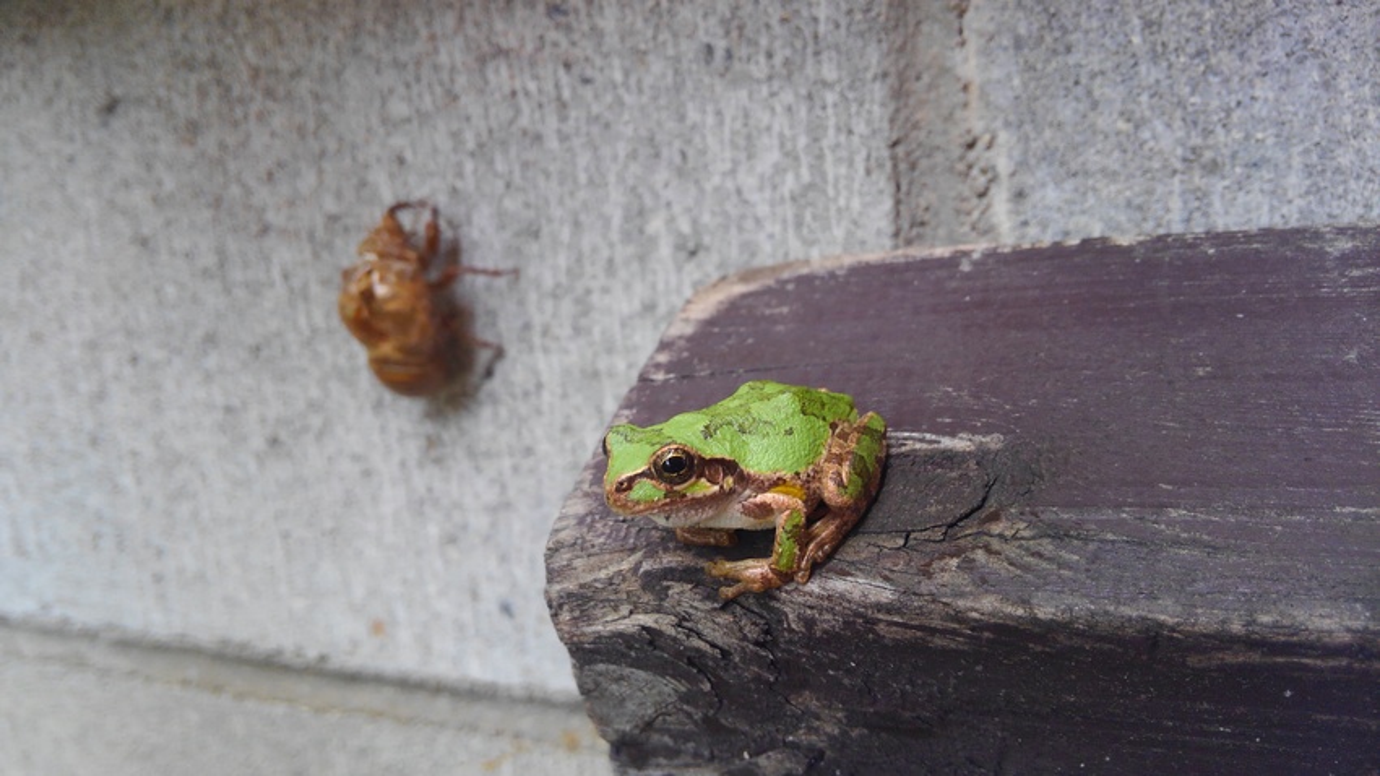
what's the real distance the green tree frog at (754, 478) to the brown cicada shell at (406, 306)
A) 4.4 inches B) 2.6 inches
A

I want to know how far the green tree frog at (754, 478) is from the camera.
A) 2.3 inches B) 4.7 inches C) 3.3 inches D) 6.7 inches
B

